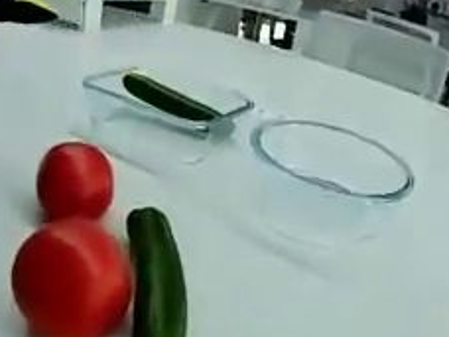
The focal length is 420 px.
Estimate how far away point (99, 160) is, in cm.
34.1
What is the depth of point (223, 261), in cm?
33.2
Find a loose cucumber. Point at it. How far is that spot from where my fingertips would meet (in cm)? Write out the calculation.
Where the fingertips would meet: pixel (251, 330), depth ≈ 12.8 cm
Loose cucumber: pixel (156, 294), depth ≈ 24.6 cm
Forward = object depth − fingertip depth = 24.6 − 12.8 = 11.8 cm
Right of the fingertips ≈ -4.9 cm
Down from the fingertips ≈ 2.8 cm
Straight-line distance = √(forward² + right² + down²) = √(11.8² + (-4.9)² + 2.8²) = 13.1 cm
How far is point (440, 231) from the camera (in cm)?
42.2
